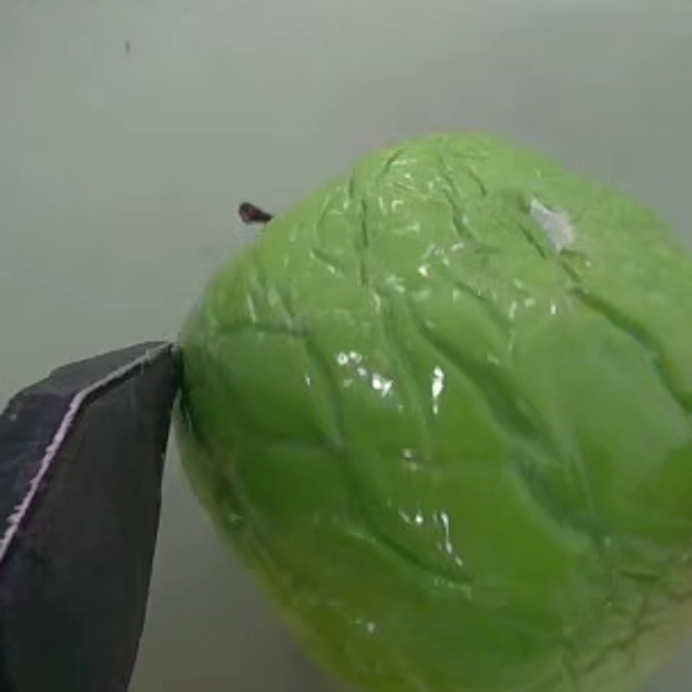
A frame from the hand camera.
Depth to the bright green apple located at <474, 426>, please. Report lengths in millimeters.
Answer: 81 millimeters
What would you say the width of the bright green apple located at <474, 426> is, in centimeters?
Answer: 5.7 centimeters
